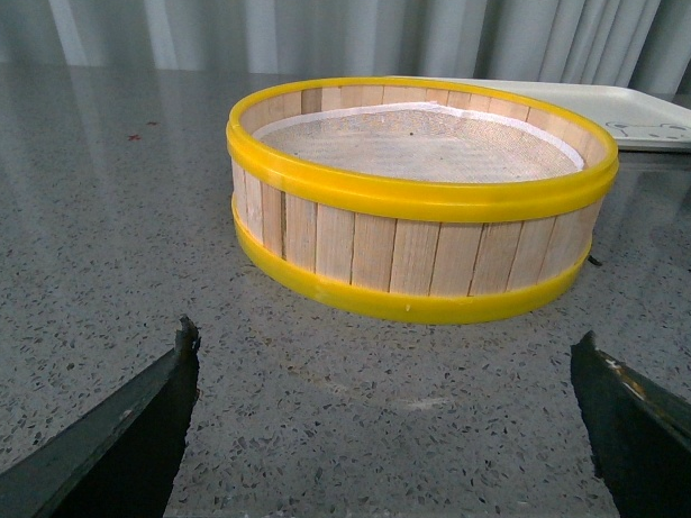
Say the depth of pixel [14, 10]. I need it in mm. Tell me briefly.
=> Depth: 662 millimetres.
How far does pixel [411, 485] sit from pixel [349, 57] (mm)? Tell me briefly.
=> 706 millimetres
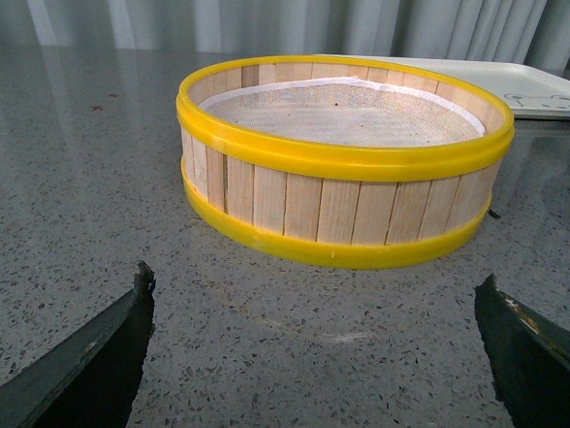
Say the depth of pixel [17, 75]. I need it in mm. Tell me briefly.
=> Depth: 504 millimetres.
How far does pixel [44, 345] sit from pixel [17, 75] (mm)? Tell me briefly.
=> 498 millimetres
